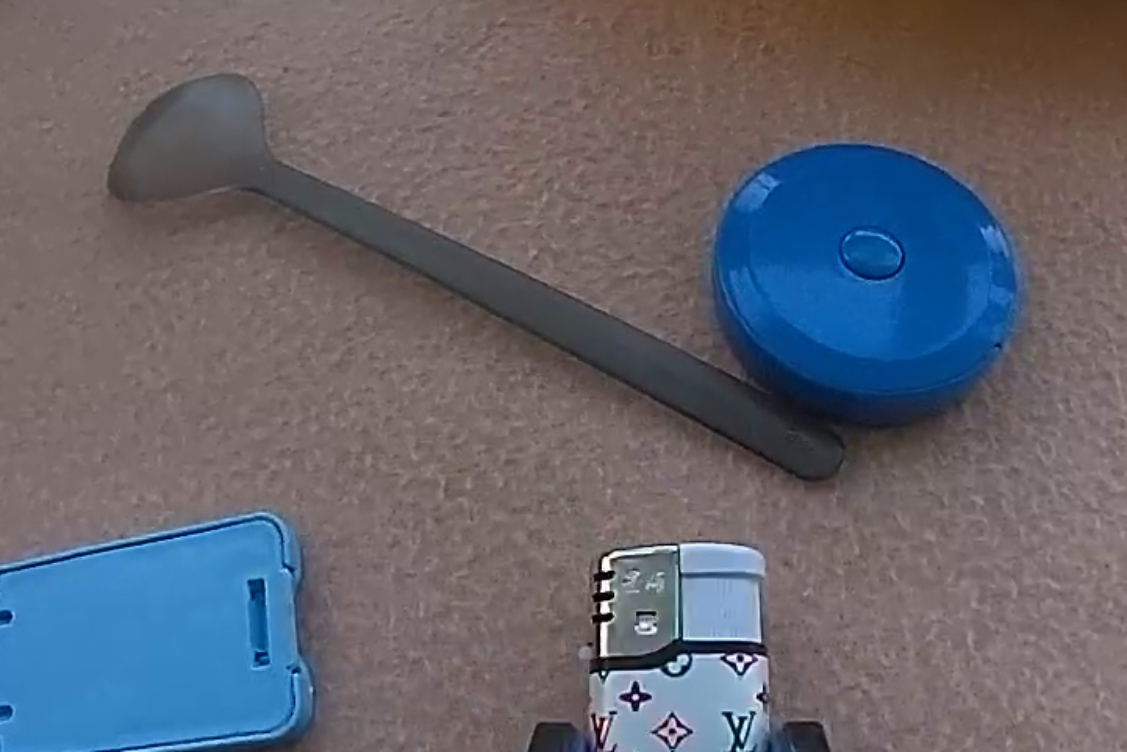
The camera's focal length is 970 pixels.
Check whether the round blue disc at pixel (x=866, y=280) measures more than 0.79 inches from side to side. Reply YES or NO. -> YES.
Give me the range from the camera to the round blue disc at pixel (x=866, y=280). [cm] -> 14.4 centimeters.
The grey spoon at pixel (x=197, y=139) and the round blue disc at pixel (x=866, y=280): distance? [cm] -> 13.3 centimeters.
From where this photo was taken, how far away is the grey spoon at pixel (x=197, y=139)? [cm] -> 16.7 centimeters.
